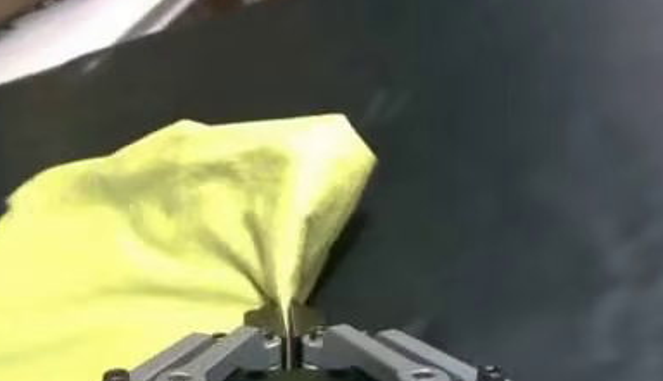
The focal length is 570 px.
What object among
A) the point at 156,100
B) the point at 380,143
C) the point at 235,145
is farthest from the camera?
the point at 156,100

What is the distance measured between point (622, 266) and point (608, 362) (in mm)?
39

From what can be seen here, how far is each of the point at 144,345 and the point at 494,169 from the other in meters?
0.18

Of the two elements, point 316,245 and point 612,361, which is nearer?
point 612,361

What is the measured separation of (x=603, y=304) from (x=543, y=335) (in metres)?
0.02

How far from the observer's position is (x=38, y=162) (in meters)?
0.52

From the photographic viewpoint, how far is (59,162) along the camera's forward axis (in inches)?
19.71

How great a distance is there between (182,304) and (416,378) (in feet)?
0.41

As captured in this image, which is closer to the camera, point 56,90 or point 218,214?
point 218,214

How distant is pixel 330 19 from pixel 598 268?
0.34 meters

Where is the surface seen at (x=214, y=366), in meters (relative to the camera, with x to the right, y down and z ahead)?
(-0.034, 0.050, 0.161)

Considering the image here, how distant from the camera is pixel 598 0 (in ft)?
1.14

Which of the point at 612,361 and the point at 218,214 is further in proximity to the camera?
the point at 218,214

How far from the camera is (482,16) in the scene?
39.0 cm

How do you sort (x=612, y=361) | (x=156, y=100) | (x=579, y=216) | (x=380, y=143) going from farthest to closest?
(x=156, y=100) → (x=380, y=143) → (x=579, y=216) → (x=612, y=361)

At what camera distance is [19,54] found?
1075mm

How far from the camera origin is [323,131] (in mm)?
268

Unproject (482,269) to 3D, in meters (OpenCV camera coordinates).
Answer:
(0.058, 0.031, 0.231)

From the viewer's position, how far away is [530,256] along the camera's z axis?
0.23 metres

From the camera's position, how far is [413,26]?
0.42 metres

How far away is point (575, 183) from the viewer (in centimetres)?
24.9

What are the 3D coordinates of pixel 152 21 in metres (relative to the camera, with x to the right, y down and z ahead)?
(-0.312, -0.294, 0.951)

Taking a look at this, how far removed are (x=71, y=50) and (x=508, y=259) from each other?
87.8 cm
